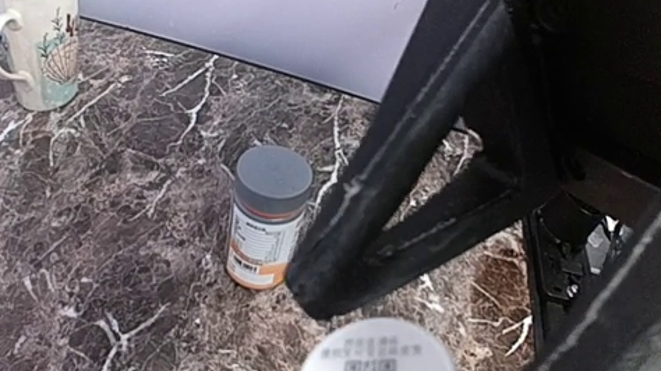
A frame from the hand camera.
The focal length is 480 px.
I'm trying to tell which is farther from the camera, the mug or the cap at x=274, y=179. -> the mug
Do you know how wide the cap at x=274, y=179 is? -> 49 millimetres
How distant is the mug at x=32, y=49 from the cap at x=274, y=179? -> 296 millimetres
